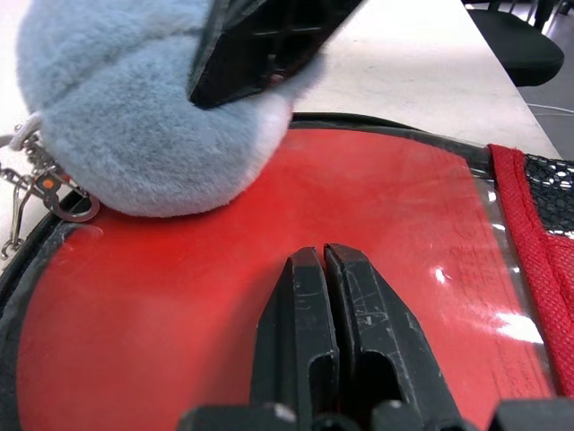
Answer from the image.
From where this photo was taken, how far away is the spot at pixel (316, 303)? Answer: ~6.9cm
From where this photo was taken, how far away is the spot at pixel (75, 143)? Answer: ~9.5cm
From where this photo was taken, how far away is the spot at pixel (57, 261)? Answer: ~10.6cm
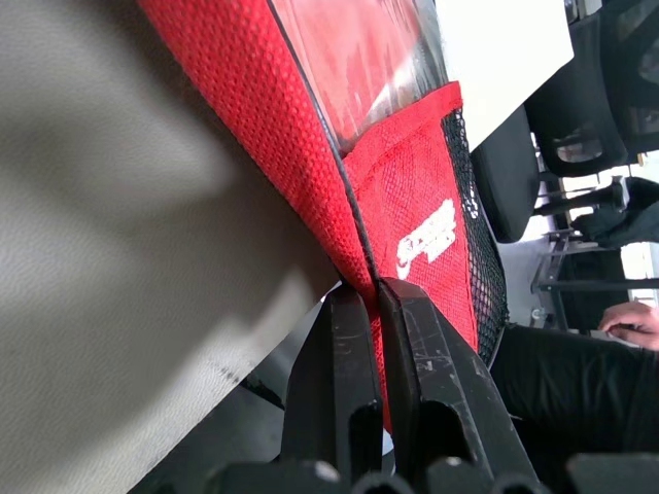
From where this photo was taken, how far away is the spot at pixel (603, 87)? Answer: ~99.3cm
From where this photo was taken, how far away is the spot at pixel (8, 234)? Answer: ~8.0cm
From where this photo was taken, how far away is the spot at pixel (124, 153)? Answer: ~9.4cm
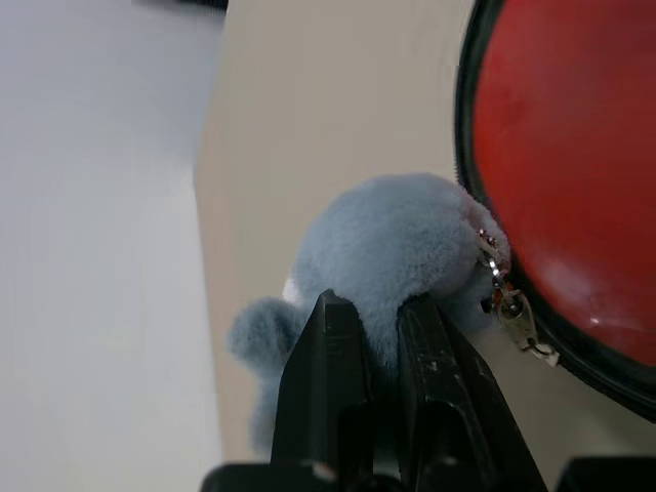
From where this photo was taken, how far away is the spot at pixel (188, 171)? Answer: ~78.5cm
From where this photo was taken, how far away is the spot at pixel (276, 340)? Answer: ~9.2cm
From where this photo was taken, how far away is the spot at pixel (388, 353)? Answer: ~7.8cm
